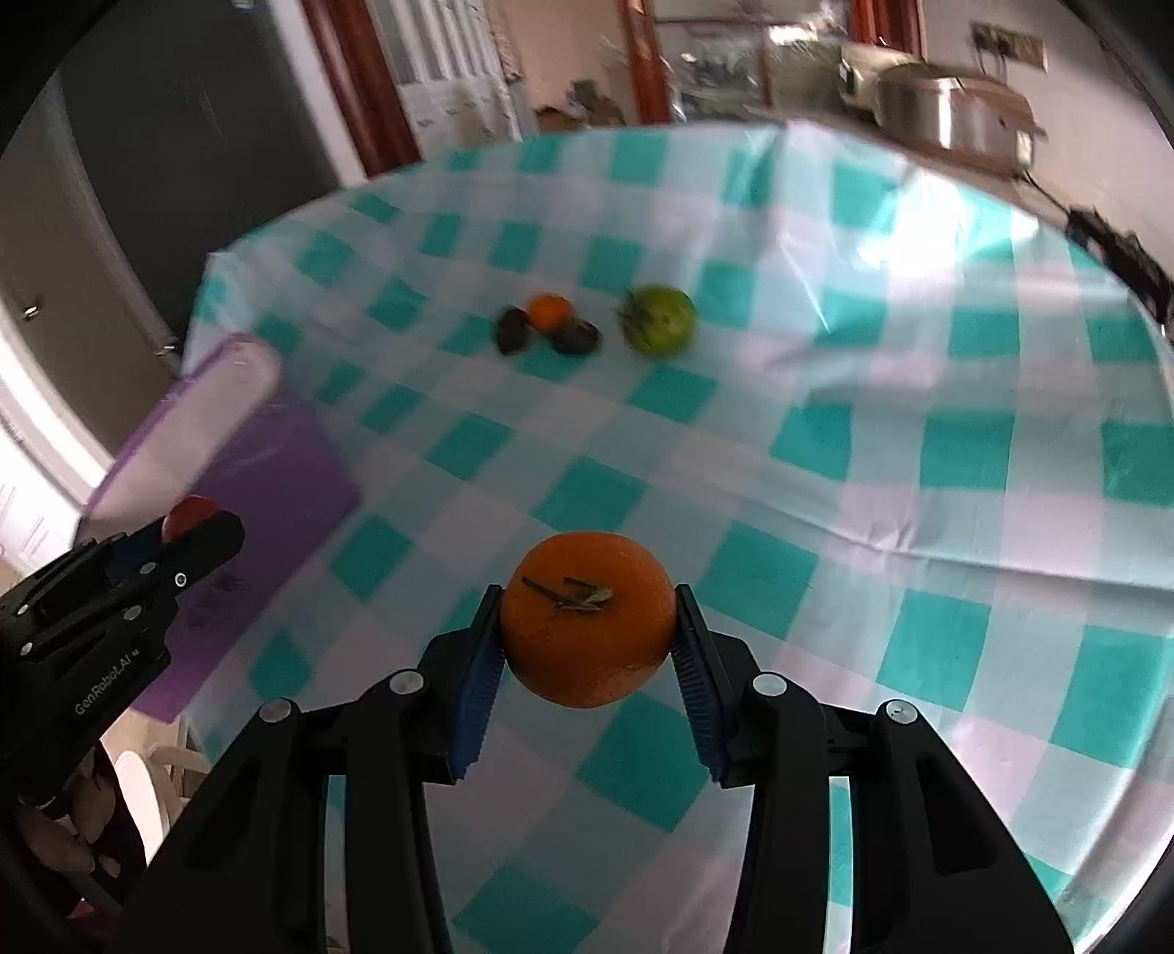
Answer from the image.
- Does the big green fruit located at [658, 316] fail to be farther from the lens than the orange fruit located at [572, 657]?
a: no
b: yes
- a: no
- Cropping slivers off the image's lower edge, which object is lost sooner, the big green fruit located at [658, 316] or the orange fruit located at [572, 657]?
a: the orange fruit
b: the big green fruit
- a: the orange fruit
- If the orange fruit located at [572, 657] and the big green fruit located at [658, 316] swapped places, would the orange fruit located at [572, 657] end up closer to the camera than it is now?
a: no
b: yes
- a: no
